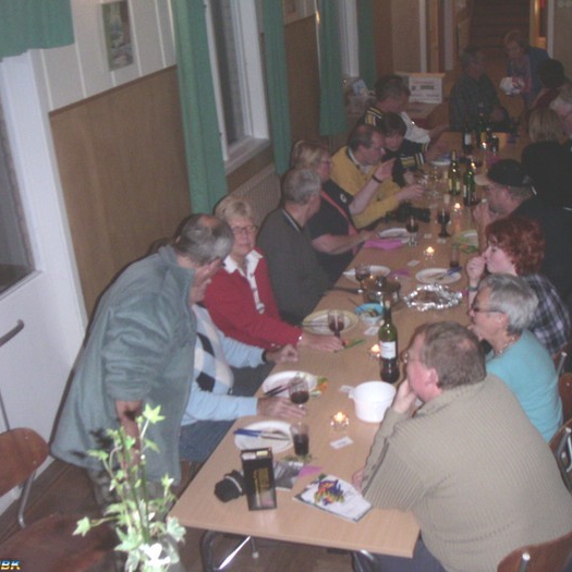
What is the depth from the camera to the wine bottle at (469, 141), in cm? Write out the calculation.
Edge pixels: (468, 127), (467, 156)
True span across the view: about 20.6 cm
Span in pixels = sqrt((468 - 467)^2 + (156 - 127)^2) = 29 px
Focal length: about 840 px
Distance from the camera = focal length * true span / span in pixels = 840 * 20.6 / 29 = 596.7 cm
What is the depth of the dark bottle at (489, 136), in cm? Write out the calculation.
Edge pixels: (489, 125), (489, 149)
True span across the view: about 19.9 cm
Span in pixels = 149 - 125 = 24 px
Distance from the camera = focal length * true span / span in pixels = 840 * 19.9 / 24 = 696.5 cm
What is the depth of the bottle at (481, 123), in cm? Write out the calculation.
Edge pixels: (481, 102), (481, 148)
True span across the view: about 34.7 cm
Span in pixels = 148 - 102 = 46 px
Distance from the camera = focal length * true span / span in pixels = 840 * 34.7 / 46 = 633.7 cm
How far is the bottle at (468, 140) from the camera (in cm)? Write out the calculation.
Edge pixels: (468, 127), (467, 156)
True span across the view: about 20.6 cm
Span in pixels = sqrt((468 - 467)^2 + (156 - 127)^2) = 29 px
Distance from the camera = focal length * true span / span in pixels = 840 * 20.6 / 29 = 596.7 cm
